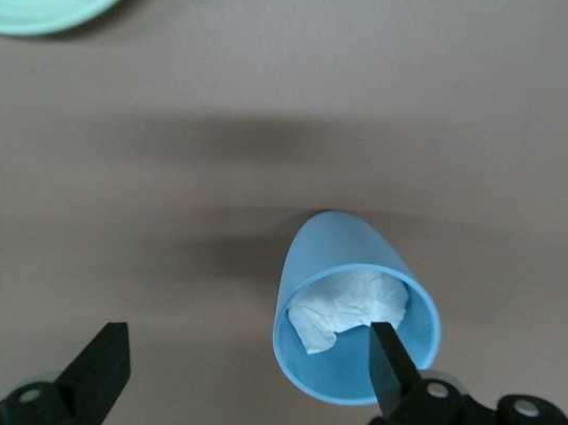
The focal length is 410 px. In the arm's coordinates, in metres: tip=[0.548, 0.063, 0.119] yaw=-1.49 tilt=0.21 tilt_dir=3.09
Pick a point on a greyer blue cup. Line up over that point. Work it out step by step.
Greyer blue cup: at (357, 331)
Spot straight below the gripper: (266, 212)
Offset right in the picture ≈ 0.057 m
Offset up in the picture ≈ -0.056 m
Picture right, in the arm's axes = (cos(yaw), sin(yaw)) = (cos(-1.49), sin(-1.49)) = (0.081, -0.997)
Picture up, in the arm's axes = (-sin(yaw), cos(yaw)) = (0.997, 0.081)
Move = offset right × picture right + offset up × picture up = 0.057 × (0.081, -0.997) + (-0.056) × (0.997, 0.081) = (-0.051, -0.061) m
New position = tip + move = (0.548, 0.063) + (-0.051, -0.061) = (0.497, 0.002) m
Length of the move = √((-0.051)² + (-0.061)²) = 0.080 m
Lined up before moving (within 0.02 m)? 0.080 ≥ 0.02, so no
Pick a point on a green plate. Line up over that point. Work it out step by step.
Green plate: at (63, 8)
Spot straight below the gripper: (266, 212)
Offset right in the picture ≈ -0.116 m
Offset up in the picture ≈ 0.135 m
Picture right, in the arm's axes = (cos(yaw), sin(yaw)) = (cos(-1.49), sin(-1.49)) = (0.081, -0.997)
Picture up, in the arm's axes = (-sin(yaw), cos(yaw)) = (0.997, 0.081)
Move = offset right × picture right + offset up × picture up = -0.116 × (0.081, -0.997) + 0.135 × (0.997, 0.081) = (0.125, 0.127) m
New position = tip + move = (0.548, 0.063) + (0.125, 0.127) = (0.673, 0.190) m
Length of the move = √(0.125² + 0.127²) = 0.178 m
Lined up before moving (within 0.02 m)? 0.178 ≥ 0.02, so no
